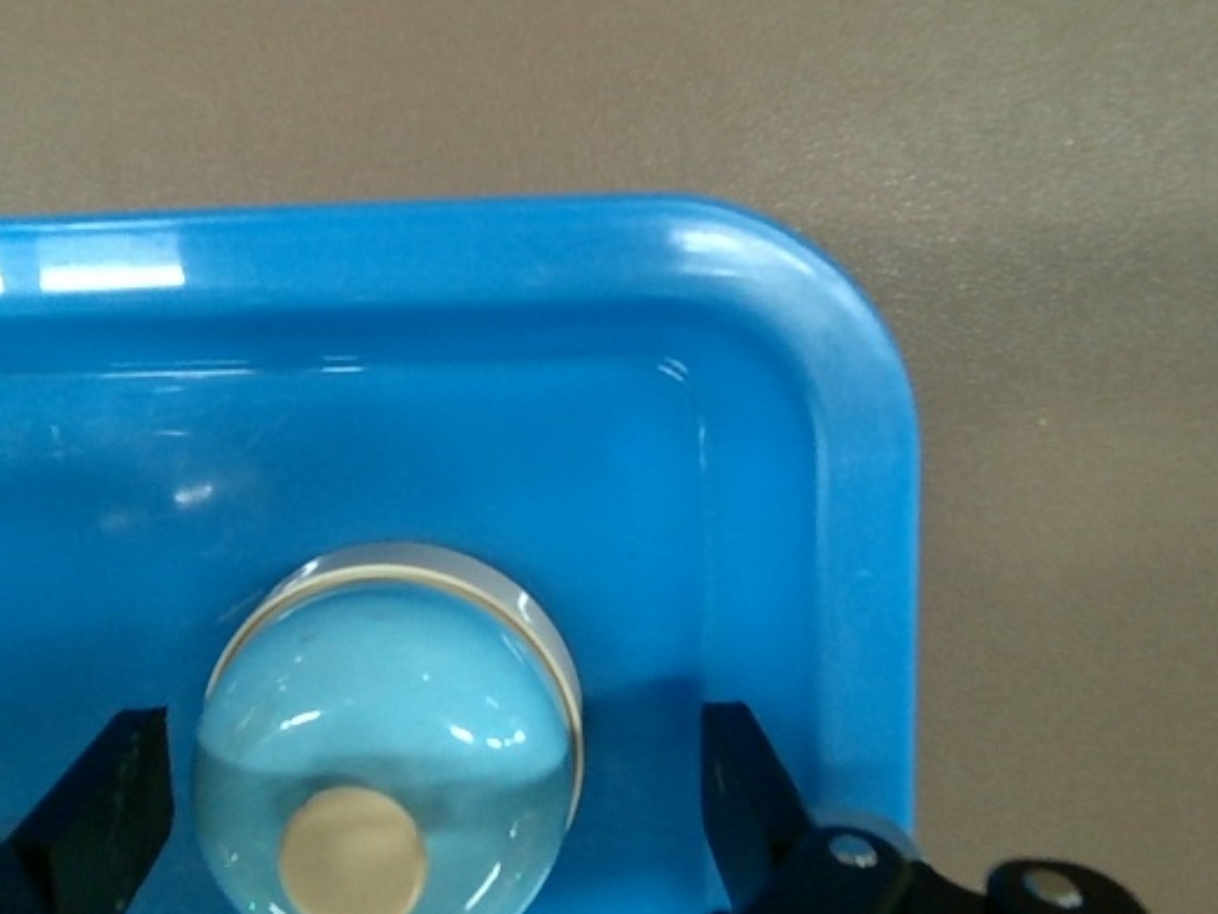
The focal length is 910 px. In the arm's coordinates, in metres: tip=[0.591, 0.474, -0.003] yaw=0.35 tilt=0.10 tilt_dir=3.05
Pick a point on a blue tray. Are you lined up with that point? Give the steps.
Blue tray: pixel (45, 445)
Where the gripper would land: (434, 720)
Error right in the image ~ -0.068 m
Error up in the image ~ 0.051 m
Image right, in the arm's axes = (cos(yaw), sin(yaw)) = (cos(0.35), sin(0.35)) = (0.939, 0.343)
Image up, in the arm's axes = (-sin(yaw), cos(yaw)) = (-0.343, 0.939)
Move = error right * image right + error up * image up = -0.068 * (0.939, 0.343) + 0.051 * (-0.343, 0.939) = (-0.081, 0.025) m
Target = tip + move = (0.591, 0.474) + (-0.081, 0.025) = (0.510, 0.499) m
Distance to move = sqrt((-0.081)**2 + 0.025**2) = 0.085 m
Lined up (within 0.02 m)? 0.085 >= 0.02, so no
